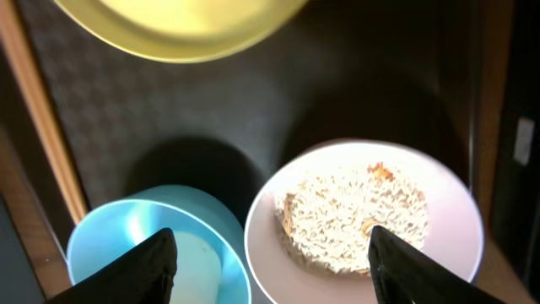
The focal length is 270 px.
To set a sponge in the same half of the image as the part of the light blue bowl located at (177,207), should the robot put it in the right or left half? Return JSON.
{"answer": "left"}
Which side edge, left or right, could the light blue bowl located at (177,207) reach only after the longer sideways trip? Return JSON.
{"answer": "right"}
